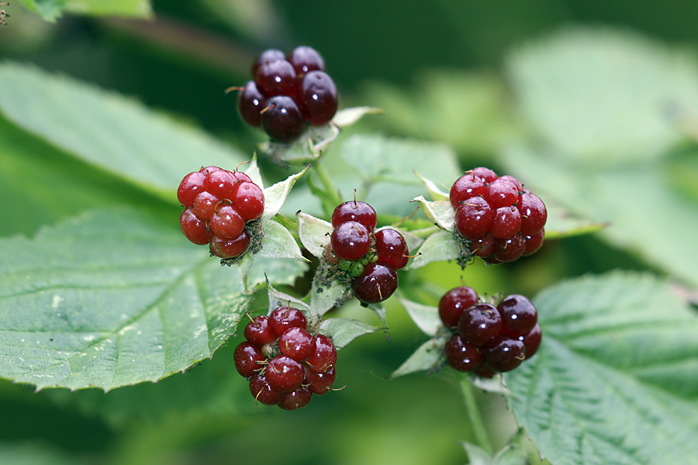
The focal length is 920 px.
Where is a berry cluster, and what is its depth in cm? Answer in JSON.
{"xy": [285, 359], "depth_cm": 10.3}
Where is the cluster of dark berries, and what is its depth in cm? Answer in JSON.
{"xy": [288, 93], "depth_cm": 12.5}
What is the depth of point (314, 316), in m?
0.109
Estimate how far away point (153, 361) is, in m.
0.112
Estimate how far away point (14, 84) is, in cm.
15.4
